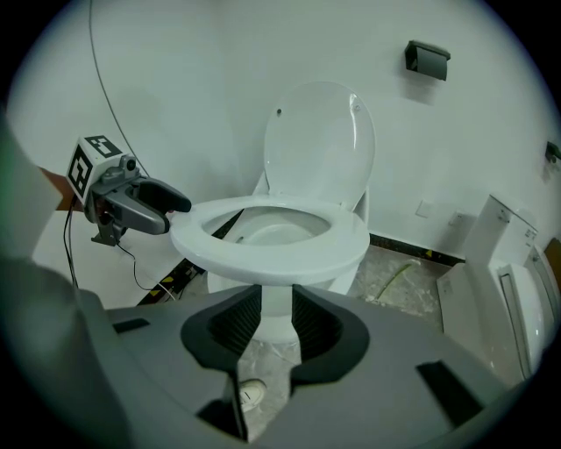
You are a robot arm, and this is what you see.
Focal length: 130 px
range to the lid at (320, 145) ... 372 millimetres
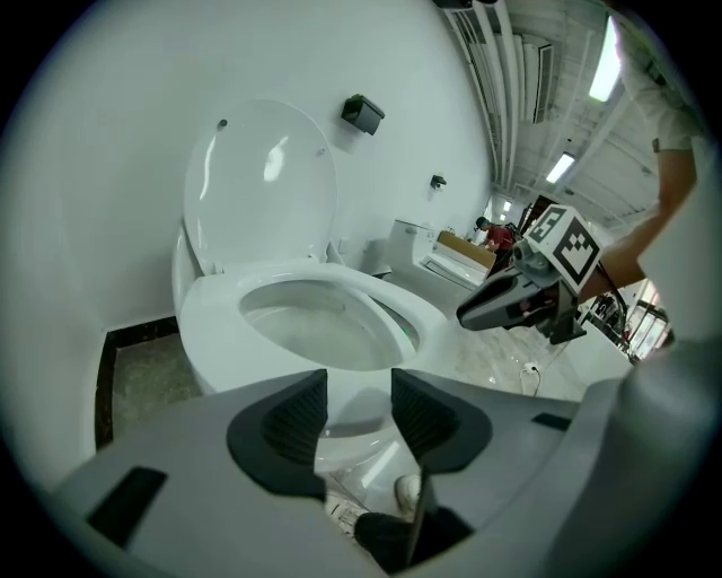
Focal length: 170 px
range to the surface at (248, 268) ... 328 millimetres
